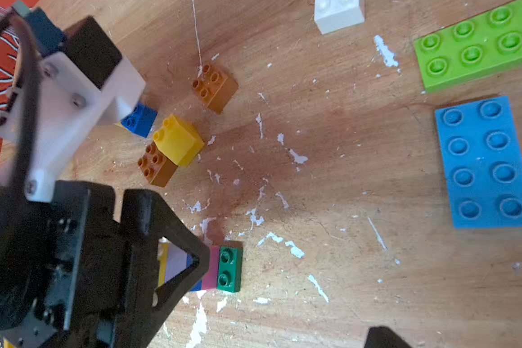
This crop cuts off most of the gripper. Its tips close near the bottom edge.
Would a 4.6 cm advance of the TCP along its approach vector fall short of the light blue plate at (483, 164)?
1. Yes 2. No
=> 1
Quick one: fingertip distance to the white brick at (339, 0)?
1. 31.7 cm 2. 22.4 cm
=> 2
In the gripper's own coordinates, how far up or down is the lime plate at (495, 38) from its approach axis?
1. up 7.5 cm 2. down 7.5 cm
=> 1
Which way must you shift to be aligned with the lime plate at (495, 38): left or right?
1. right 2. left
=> 1
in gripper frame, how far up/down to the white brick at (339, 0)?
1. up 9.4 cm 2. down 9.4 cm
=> 1
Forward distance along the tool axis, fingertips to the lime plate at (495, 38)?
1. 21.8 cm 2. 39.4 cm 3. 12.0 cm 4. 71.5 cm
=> 3
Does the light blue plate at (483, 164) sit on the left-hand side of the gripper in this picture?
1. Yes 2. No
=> 2
